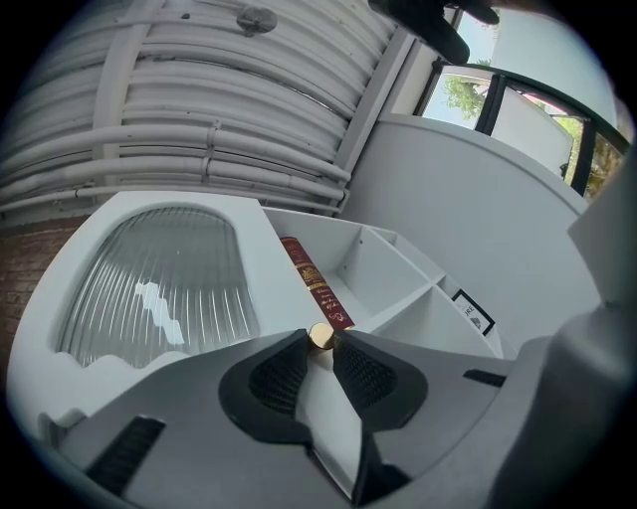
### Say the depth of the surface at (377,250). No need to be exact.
50 cm

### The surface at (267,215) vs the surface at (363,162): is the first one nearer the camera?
Yes

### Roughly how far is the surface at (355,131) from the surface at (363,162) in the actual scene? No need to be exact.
29 cm

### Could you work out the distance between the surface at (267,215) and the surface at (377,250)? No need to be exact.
38 cm

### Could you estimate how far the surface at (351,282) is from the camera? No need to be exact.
59 cm

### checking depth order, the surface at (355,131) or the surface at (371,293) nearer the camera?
The surface at (371,293)

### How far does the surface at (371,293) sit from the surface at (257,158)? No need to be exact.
123 cm

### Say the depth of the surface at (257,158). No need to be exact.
102 cm

